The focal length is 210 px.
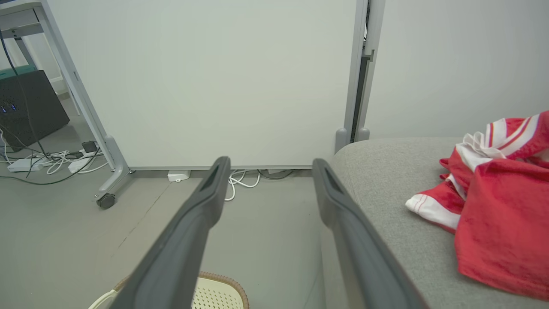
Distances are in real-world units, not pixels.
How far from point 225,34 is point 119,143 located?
0.665 meters

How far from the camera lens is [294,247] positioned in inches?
25.44

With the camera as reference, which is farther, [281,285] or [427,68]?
[427,68]

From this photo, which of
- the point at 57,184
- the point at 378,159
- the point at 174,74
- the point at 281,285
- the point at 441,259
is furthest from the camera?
the point at 57,184

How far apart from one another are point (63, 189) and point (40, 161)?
1.594 ft

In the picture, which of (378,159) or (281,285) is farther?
(281,285)

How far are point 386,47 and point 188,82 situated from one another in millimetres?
645

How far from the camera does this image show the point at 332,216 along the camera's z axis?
8.0 centimetres

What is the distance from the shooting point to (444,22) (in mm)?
554

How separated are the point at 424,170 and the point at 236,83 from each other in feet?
1.945

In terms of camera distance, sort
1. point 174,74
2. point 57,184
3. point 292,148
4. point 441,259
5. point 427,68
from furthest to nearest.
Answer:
point 57,184
point 292,148
point 174,74
point 427,68
point 441,259

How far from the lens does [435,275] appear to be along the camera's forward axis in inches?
8.10

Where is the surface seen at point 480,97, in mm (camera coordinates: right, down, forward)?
(680, -182, 648)

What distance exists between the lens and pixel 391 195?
0.310 m

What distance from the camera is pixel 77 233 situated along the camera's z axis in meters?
0.742

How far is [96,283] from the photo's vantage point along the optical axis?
58.3 centimetres

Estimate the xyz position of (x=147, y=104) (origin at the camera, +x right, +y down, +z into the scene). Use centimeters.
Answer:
(-47.2, -18.3, 78.4)

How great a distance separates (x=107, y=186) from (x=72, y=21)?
60.9 cm

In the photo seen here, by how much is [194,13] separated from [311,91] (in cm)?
42.8

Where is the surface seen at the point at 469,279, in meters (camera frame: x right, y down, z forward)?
(0.194, 0.125, 0.193)

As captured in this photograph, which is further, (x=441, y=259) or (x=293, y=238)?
(x=293, y=238)

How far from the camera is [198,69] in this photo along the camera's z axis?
69.8cm

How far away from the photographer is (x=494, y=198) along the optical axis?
20.7 cm
